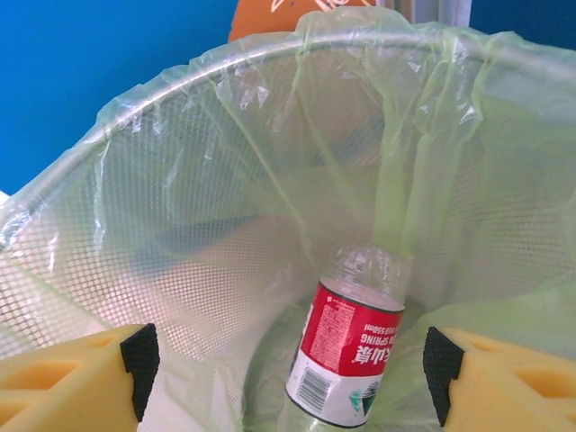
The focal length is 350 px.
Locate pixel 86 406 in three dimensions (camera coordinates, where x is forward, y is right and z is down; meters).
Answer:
(0.064, -0.036, 0.035)

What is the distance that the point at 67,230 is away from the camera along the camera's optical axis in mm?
174

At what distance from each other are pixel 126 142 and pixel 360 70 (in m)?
0.119

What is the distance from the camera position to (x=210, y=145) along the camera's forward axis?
198 mm

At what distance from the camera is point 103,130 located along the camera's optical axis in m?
0.171

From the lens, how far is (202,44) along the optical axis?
0.640 ft

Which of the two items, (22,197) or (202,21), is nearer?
(22,197)

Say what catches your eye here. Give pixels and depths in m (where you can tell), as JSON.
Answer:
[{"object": "red-label bottle", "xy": [346, 352]}, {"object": "bin", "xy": [181, 180], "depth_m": 0.205}]

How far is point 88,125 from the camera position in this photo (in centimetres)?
19.9

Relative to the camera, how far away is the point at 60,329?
0.171m

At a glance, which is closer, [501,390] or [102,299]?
[501,390]

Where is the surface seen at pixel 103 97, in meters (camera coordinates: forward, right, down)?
(0.192, -0.100, -0.065)

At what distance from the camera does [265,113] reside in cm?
18.9

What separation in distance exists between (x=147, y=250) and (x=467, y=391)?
0.607 feet

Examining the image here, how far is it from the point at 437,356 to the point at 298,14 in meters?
0.197

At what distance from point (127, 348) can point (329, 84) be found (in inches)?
5.59

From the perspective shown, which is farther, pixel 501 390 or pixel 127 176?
pixel 127 176

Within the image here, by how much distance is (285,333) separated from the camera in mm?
350
